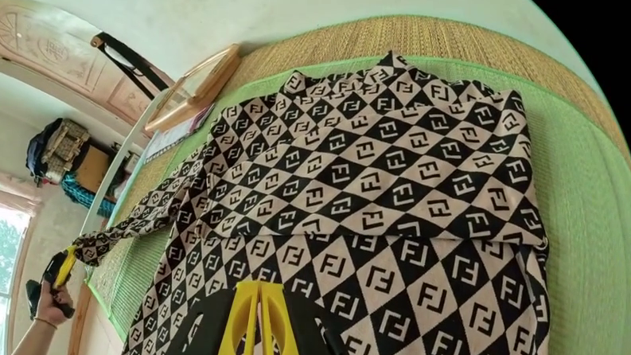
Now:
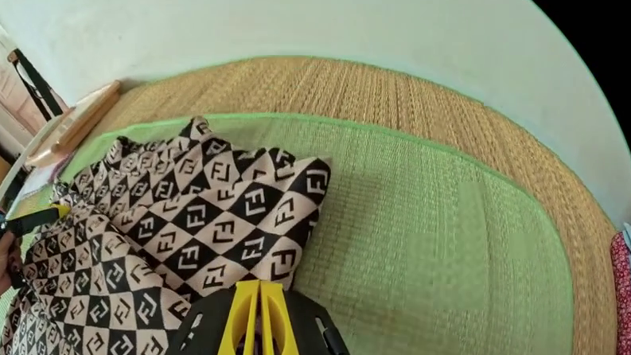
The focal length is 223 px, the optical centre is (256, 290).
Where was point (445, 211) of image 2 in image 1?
out of view
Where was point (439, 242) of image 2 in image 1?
out of view
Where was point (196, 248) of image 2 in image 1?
[454, 144]
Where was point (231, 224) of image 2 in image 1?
[472, 129]
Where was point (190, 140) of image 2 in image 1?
[394, 68]
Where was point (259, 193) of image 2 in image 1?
[485, 109]
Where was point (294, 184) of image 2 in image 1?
[509, 106]
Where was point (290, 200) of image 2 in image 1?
[513, 116]
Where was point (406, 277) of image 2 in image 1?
out of view
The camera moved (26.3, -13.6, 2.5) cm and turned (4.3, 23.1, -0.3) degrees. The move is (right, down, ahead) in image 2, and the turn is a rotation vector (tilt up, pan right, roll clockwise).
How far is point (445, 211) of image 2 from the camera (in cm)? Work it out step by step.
Same point in image 1: out of view, so can't triangulate
Depth by eye ≈ 24.0 cm
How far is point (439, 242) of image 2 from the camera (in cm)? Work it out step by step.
Same point in image 1: out of view, so can't triangulate
Depth by eye ≈ 23.3 cm
